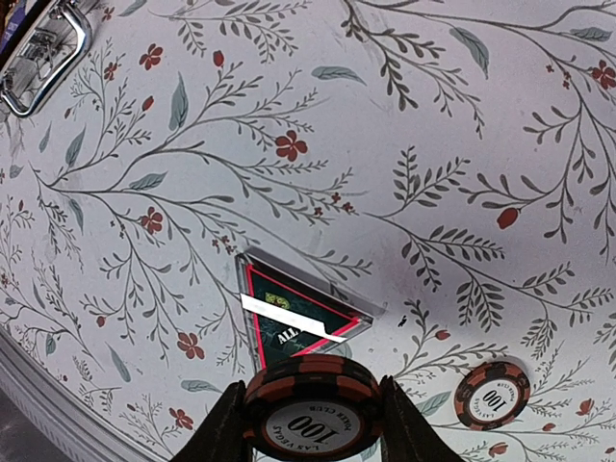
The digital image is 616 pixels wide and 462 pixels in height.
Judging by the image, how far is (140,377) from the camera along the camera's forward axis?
0.611 ft

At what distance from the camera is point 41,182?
19.3 centimetres

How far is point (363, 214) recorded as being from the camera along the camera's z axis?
140mm

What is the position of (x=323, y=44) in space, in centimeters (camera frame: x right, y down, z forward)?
(0.7, -8.5, 13.5)

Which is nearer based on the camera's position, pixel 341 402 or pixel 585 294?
pixel 341 402

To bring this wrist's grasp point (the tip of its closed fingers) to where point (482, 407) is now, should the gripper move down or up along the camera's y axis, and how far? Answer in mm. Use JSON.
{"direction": "down", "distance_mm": 35}

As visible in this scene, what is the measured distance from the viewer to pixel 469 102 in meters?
0.123

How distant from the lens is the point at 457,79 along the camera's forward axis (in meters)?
0.123

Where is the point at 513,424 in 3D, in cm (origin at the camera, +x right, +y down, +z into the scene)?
(11.0, 10.6, 13.2)

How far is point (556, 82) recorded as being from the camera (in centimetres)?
11.1

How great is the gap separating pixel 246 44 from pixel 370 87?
6.5 centimetres

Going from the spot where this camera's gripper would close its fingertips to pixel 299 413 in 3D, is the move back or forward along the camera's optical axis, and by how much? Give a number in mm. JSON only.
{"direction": "back", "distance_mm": 19}

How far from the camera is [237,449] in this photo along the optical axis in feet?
0.246

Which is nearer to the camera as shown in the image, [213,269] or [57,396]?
[213,269]

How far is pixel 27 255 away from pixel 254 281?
22.2 cm

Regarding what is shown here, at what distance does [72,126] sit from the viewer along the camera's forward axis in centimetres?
17.8

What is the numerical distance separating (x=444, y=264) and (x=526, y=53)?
10.6 cm

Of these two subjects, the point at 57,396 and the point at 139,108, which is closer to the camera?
the point at 139,108

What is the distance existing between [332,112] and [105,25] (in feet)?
0.575

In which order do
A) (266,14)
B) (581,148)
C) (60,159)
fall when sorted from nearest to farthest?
(581,148) < (266,14) < (60,159)

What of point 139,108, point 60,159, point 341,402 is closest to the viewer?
point 341,402

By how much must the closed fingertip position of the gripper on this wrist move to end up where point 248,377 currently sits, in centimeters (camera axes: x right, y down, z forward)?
(-3.4, 2.8, 7.1)

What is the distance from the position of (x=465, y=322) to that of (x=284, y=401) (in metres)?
0.098

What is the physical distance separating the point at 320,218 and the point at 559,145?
116 millimetres

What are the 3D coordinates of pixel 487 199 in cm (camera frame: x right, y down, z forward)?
(7.6, -1.2, 12.6)

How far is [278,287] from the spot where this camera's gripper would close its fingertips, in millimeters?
62

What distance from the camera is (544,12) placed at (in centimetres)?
10.6
